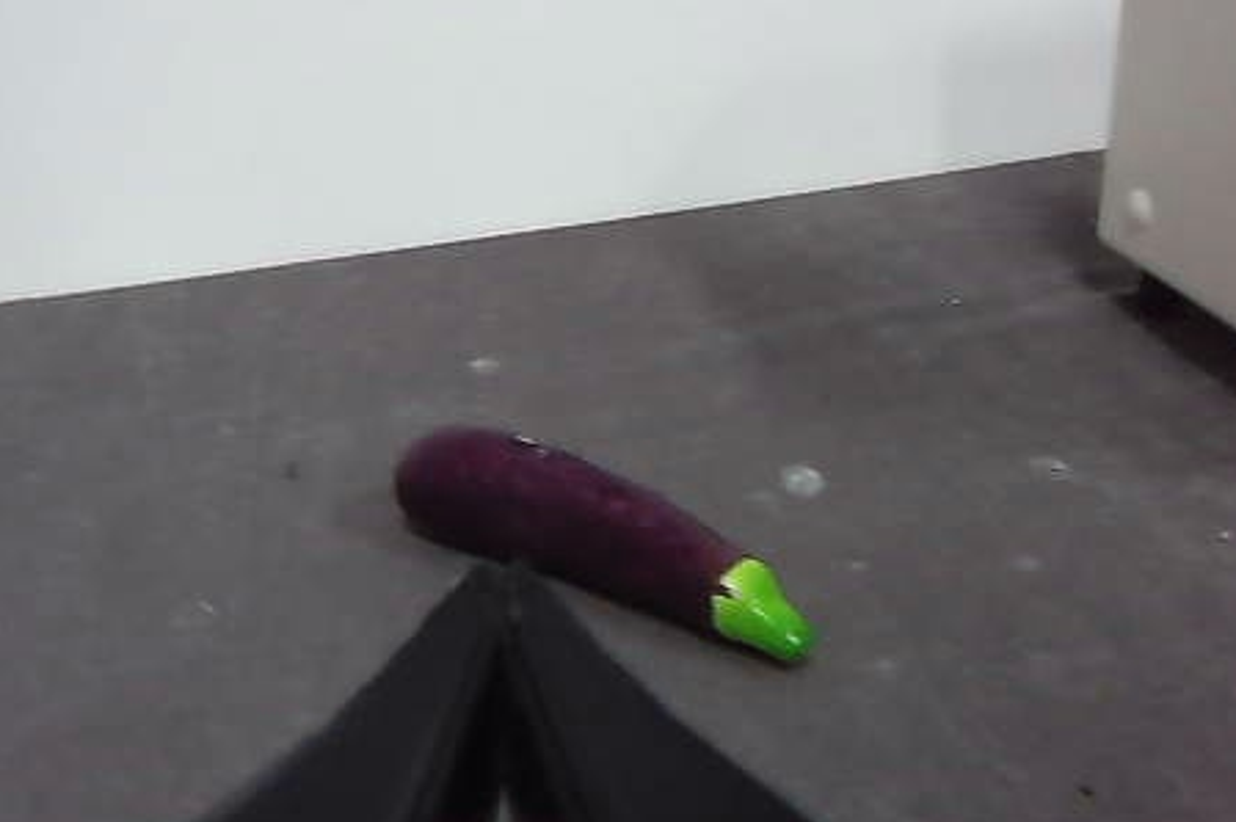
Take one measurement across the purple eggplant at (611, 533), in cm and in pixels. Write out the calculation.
Real size ≈ 3.9 cm
Endpoints: (592, 590), (630, 481)
Size in pixels = √((630 − 592)² + (590 − 481)²) = 115 px
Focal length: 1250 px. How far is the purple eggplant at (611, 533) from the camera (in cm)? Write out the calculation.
Distance = focal length × real size / size in pixels = 1250 × 3.9 / 115 = 42.4 cm
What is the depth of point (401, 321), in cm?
67.1
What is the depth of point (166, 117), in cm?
72.1
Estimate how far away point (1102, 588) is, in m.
0.404
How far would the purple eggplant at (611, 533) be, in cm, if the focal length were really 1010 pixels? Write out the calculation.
Distance = focal length × real size / size in pixels = 1010 × 3.9 / 115 = 34.3 cm
